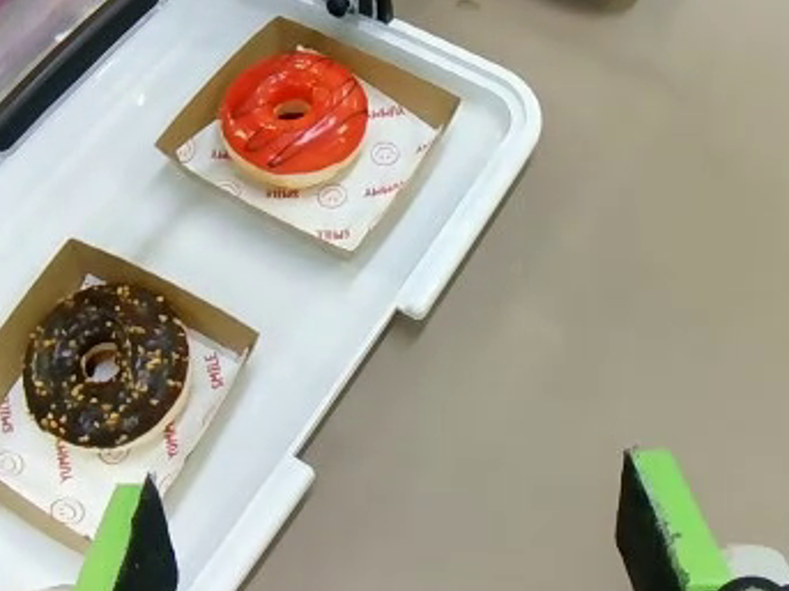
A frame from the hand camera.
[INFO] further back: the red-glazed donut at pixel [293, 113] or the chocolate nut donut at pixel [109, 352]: the red-glazed donut
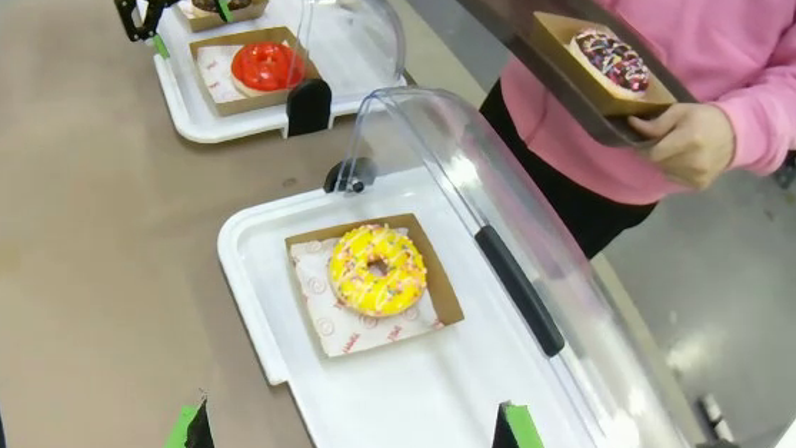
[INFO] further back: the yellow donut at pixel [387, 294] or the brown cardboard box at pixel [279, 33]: the brown cardboard box
